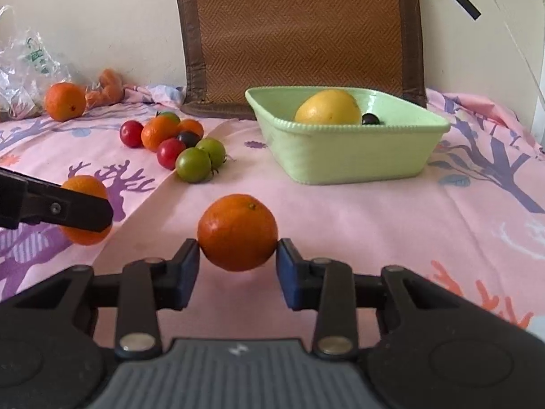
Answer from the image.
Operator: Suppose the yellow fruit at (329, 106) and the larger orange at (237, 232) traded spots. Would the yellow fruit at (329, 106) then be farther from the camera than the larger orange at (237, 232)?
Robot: no
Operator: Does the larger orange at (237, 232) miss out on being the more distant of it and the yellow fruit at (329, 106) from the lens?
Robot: yes
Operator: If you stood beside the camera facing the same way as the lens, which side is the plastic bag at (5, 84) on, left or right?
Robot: left
